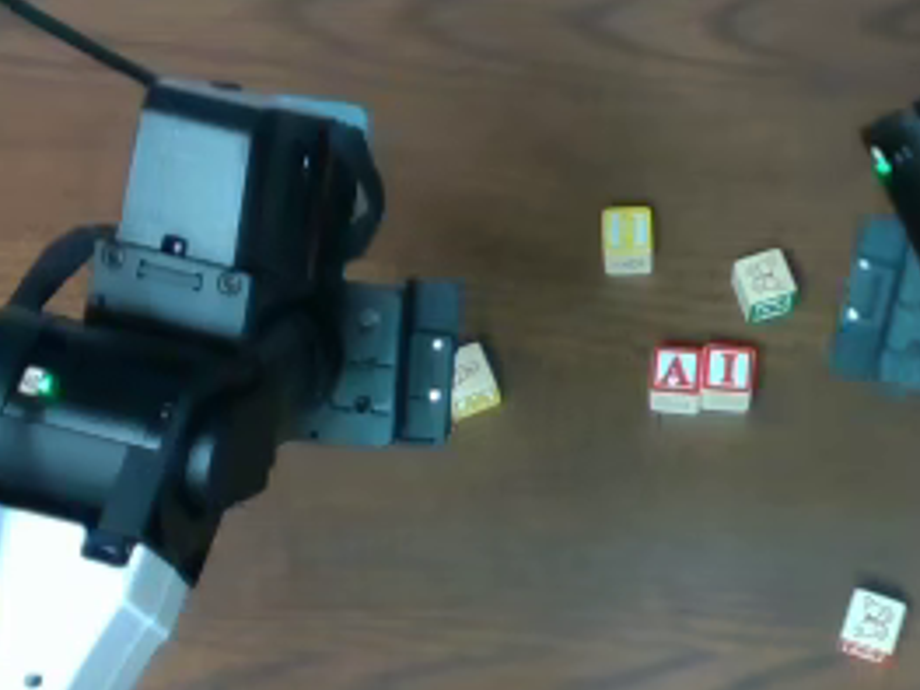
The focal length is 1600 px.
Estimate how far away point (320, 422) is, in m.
0.63
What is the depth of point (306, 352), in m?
0.57
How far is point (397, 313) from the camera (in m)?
0.62
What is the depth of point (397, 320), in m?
0.62
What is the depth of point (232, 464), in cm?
47.5
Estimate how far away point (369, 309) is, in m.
0.62
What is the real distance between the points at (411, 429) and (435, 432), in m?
0.01
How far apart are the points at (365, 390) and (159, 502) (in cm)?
19.0
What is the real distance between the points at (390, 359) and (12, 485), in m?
0.20
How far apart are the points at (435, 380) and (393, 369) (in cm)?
2.5
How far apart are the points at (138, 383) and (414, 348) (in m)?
0.20
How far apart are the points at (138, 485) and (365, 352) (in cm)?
19.4
